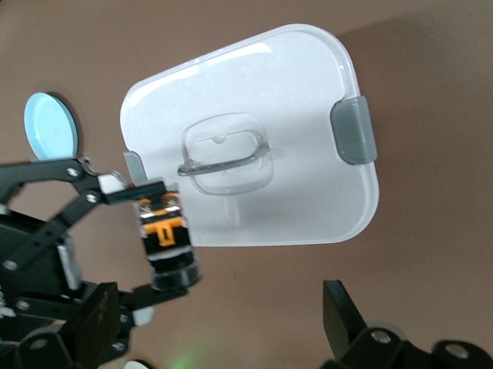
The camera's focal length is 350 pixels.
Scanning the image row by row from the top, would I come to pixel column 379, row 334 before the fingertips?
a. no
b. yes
a
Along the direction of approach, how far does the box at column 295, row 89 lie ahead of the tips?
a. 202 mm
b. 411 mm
a
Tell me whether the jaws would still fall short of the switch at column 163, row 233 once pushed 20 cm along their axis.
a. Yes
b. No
b
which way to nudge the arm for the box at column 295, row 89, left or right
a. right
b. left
a
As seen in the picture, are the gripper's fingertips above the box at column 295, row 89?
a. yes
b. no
b
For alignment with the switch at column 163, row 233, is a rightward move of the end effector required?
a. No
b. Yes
a
